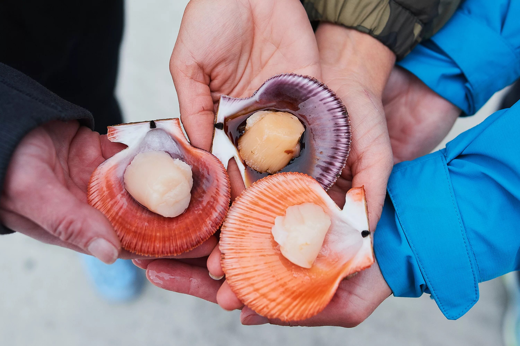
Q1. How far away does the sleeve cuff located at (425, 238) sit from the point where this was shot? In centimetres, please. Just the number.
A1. 26.9

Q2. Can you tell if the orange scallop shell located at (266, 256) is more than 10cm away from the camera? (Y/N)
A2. Y

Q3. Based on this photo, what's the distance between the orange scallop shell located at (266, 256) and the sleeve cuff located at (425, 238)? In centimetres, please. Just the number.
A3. 9.3

